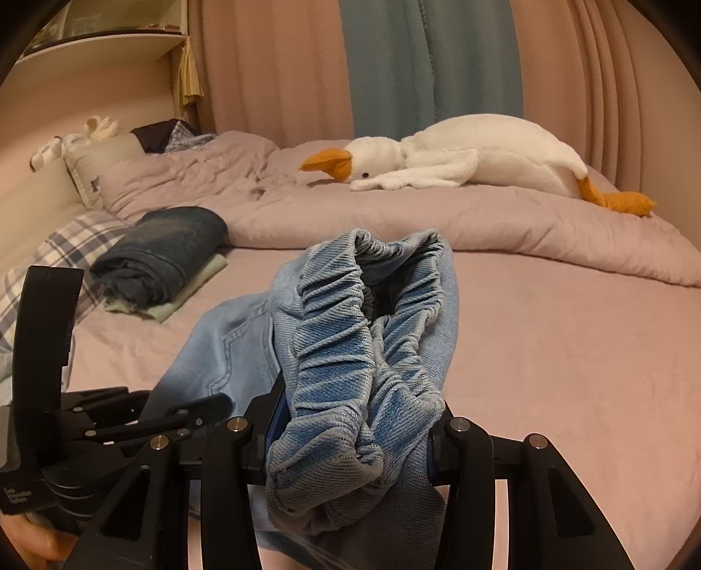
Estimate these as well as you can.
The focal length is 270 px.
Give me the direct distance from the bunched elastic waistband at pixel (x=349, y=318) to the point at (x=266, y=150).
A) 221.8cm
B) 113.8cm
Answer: B) 113.8cm
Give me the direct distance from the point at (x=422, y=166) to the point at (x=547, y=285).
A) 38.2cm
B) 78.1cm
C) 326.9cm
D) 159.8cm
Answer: A) 38.2cm
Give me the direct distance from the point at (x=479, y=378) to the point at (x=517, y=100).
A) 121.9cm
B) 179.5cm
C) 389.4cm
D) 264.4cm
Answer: A) 121.9cm
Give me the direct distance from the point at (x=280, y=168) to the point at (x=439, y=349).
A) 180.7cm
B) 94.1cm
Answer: B) 94.1cm
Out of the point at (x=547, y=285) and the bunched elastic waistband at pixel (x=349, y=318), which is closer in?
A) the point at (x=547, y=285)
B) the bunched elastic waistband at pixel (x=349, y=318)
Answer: B) the bunched elastic waistband at pixel (x=349, y=318)
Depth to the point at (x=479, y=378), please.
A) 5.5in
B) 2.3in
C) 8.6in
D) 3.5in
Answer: C) 8.6in
